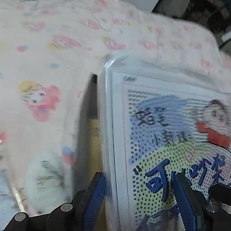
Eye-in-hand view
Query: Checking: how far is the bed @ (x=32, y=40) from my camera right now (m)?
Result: Approx. 0.399 metres.
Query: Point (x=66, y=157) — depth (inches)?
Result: Approx. 10.1 inches.
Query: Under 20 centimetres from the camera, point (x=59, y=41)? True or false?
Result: False.
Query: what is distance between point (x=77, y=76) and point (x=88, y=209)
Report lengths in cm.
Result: Approx. 33.6 centimetres.
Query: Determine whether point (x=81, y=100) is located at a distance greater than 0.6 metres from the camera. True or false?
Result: False.
